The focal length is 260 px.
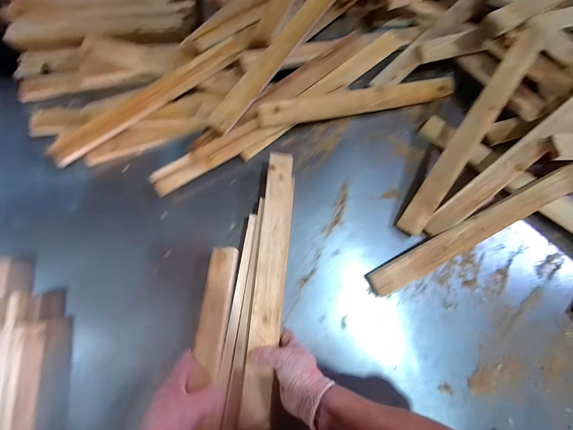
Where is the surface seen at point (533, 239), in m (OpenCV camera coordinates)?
(0.543, 0.055, 0.580)

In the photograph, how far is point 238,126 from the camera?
0.595m

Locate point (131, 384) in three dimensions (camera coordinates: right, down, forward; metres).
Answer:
(-0.304, 0.332, 0.517)

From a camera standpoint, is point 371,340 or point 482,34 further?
point 482,34

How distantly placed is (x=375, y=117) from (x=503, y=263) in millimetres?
442

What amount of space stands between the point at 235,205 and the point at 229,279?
0.583 ft

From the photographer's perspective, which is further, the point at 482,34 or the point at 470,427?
the point at 482,34

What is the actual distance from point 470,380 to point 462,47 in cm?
77.1

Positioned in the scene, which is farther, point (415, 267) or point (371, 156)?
point (371, 156)

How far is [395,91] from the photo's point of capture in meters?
0.649

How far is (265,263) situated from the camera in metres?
0.500

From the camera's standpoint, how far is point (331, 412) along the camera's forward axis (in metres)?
0.366

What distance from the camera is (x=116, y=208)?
2.006 ft

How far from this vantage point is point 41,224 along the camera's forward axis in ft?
1.948

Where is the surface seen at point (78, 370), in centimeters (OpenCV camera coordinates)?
(-41.1, 30.6, 52.2)

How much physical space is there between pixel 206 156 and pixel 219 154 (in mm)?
29

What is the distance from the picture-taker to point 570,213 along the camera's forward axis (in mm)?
571

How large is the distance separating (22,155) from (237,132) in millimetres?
535

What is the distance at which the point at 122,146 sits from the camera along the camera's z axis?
0.632 meters

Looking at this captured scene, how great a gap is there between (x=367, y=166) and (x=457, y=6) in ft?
1.740

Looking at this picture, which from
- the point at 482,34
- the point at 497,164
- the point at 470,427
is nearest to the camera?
the point at 470,427

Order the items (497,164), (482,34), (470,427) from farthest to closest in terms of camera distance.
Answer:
1. (482,34)
2. (497,164)
3. (470,427)

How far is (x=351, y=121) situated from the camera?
0.664m
